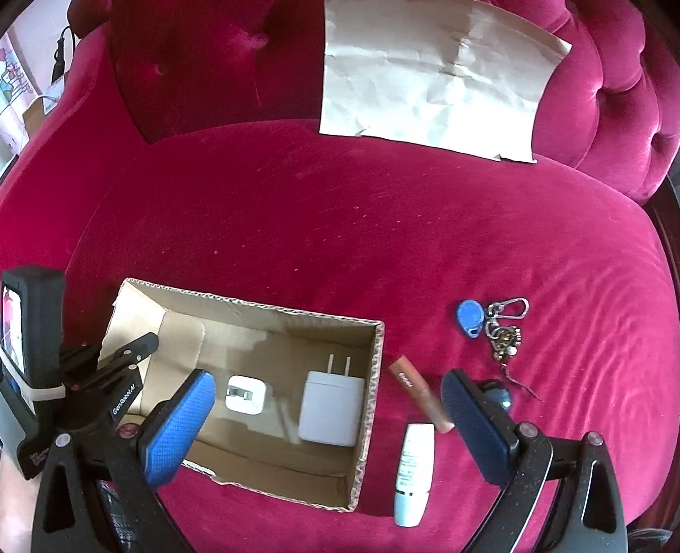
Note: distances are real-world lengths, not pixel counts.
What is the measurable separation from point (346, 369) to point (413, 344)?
5.8cm

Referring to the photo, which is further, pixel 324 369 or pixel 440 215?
pixel 440 215

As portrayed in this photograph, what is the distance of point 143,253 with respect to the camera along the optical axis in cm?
27.5

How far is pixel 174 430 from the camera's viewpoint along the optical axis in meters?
0.069

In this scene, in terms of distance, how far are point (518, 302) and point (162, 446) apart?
0.273 m

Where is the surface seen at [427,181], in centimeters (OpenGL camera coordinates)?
(9.9, 10.7, -28.8)

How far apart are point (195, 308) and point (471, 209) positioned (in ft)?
0.955

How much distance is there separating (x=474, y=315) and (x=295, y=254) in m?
0.173

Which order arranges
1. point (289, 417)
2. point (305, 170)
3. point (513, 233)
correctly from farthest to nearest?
1. point (305, 170)
2. point (513, 233)
3. point (289, 417)

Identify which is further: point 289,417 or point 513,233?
point 513,233

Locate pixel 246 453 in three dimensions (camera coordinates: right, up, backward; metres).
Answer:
(-0.078, -0.148, -0.187)

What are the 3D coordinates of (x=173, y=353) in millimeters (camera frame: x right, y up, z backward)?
(-162, -74, -226)

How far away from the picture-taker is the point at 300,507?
0.162 meters

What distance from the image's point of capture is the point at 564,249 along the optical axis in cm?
23.3

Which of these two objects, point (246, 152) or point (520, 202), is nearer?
point (520, 202)

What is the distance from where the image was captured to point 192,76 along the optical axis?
290mm

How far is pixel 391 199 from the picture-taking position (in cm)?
28.1

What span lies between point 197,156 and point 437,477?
1.538 ft

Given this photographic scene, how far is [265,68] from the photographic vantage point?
0.952 ft

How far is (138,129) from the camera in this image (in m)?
0.351

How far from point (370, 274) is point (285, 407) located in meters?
0.137

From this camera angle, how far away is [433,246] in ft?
0.831

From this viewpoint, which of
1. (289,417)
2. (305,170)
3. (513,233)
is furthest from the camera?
(305,170)
